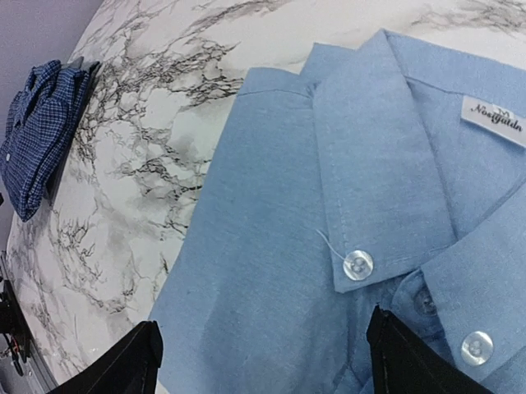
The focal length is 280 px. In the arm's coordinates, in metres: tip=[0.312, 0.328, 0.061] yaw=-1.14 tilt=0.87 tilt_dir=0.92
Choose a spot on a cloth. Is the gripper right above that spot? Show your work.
Cloth: pixel (355, 149)
Going straight down, the gripper lands at: (278, 330)
Offset right in the image ≈ 0.038 m
Offset up in the image ≈ 0.071 m
Image right, in the arm's axes = (cos(yaw), sin(yaw)) = (cos(-1.14), sin(-1.14)) = (0.418, -0.909)
Image up, in the arm's axes = (-sin(yaw), cos(yaw)) = (0.909, 0.418)
Move = offset right * image right + offset up * image up = 0.038 * (0.418, -0.909) + 0.071 * (0.909, 0.418) = (0.080, -0.005) m
Target = tip + move = (0.312, 0.328) + (0.080, -0.005) = (0.392, 0.323) m
Length of the move = sqrt(0.080^2 + (-0.005)^2) = 0.080 m
Lined up (within 0.02 m)? 0.080 >= 0.02, so no
